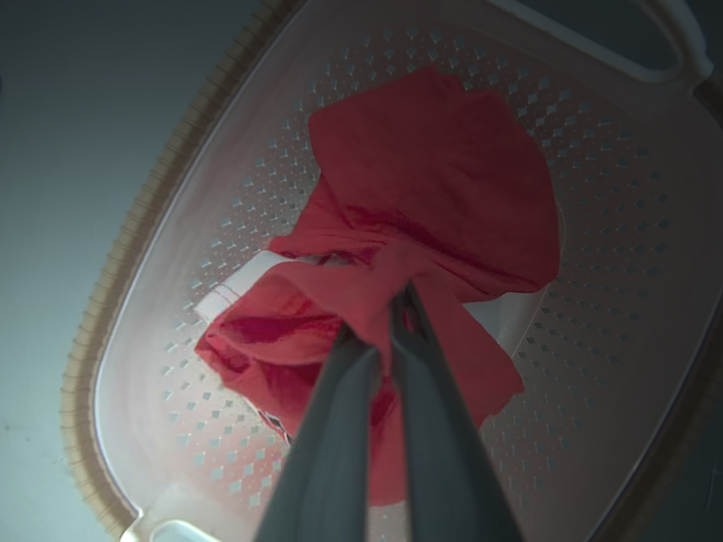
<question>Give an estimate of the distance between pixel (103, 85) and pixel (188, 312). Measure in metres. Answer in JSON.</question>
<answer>{"estimate_m": 0.262}</answer>
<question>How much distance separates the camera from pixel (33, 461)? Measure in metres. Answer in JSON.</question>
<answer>{"estimate_m": 0.353}</answer>
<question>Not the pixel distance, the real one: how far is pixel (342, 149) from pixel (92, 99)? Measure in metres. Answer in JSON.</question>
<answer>{"estimate_m": 0.286}</answer>
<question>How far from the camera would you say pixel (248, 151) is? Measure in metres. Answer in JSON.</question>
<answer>{"estimate_m": 0.190}</answer>
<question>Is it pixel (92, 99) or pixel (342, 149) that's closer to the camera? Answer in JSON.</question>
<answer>{"estimate": "pixel (342, 149)"}</answer>
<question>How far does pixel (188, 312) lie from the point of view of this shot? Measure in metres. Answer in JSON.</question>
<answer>{"estimate_m": 0.212}</answer>
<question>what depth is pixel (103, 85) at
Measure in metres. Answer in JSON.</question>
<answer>{"estimate_m": 0.334}</answer>
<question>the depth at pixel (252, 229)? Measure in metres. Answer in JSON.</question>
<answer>{"estimate_m": 0.228}</answer>
